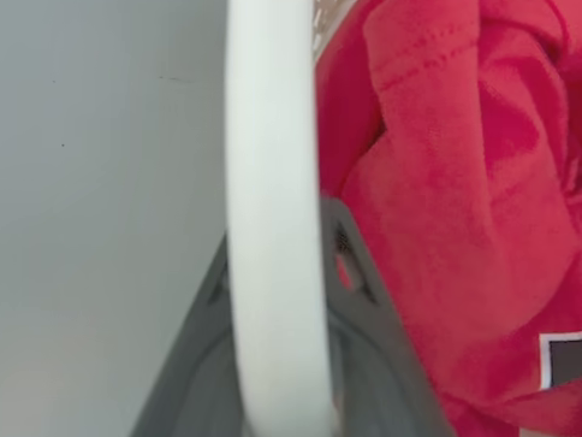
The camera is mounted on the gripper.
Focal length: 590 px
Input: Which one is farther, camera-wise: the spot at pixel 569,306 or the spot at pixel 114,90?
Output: the spot at pixel 114,90
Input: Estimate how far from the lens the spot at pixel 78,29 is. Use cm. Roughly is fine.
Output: around 27 cm
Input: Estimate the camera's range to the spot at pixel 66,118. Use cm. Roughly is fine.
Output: around 27 cm
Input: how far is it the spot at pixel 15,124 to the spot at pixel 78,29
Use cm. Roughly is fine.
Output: around 5 cm
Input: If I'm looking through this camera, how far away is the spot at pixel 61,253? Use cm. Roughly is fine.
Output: around 26 cm
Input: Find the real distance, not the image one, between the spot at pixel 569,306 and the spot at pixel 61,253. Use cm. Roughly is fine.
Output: around 20 cm
